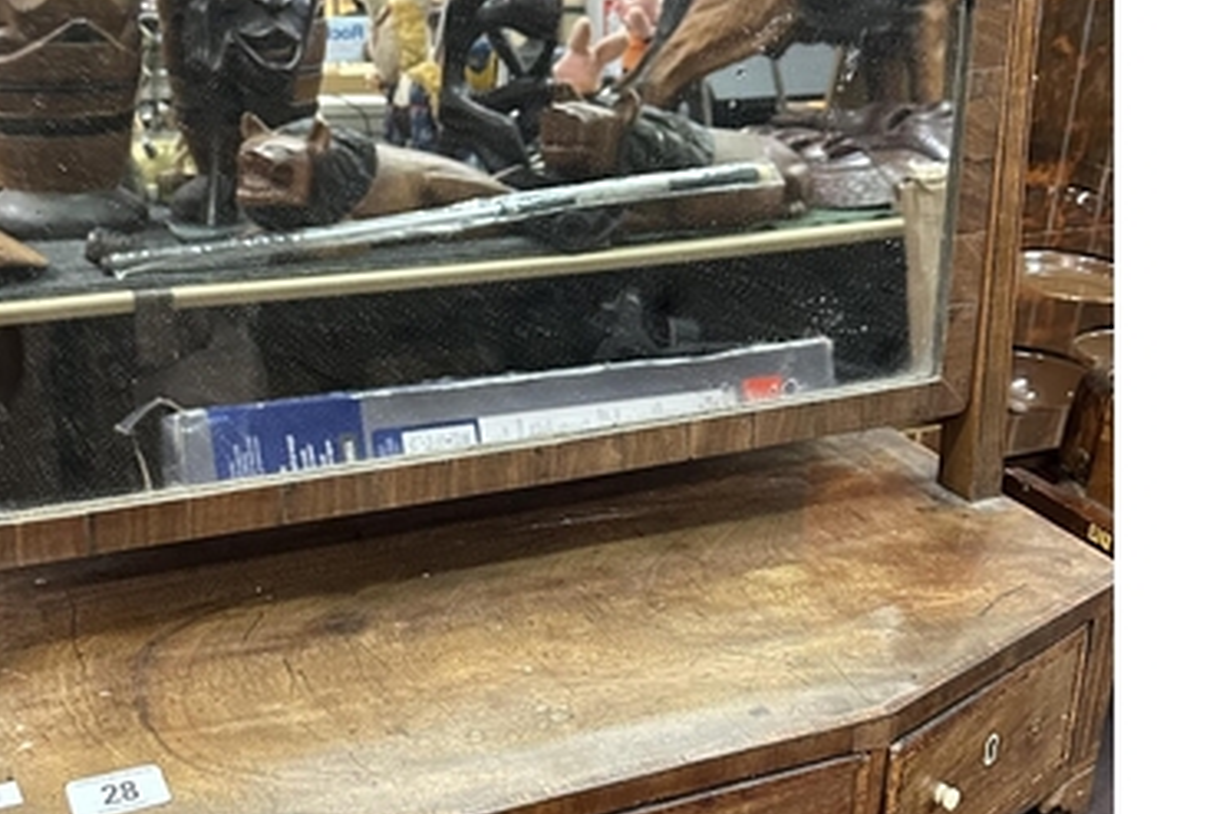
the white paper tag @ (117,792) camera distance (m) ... 0.90
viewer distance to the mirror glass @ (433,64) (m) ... 0.97
